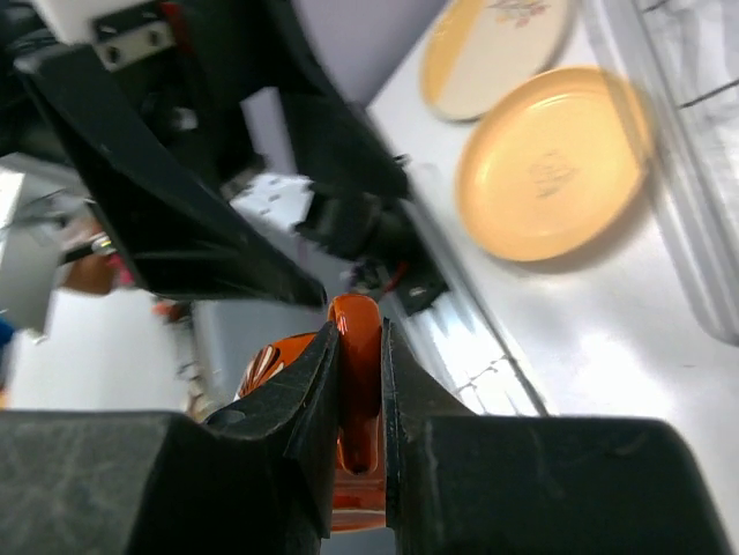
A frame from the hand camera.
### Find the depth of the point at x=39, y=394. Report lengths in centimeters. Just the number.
202.7

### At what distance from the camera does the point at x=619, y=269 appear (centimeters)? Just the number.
39.1

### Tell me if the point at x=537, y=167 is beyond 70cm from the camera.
no

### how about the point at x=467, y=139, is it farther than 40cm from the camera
yes

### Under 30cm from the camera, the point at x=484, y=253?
no

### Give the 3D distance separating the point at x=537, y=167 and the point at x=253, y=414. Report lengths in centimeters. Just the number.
45.4

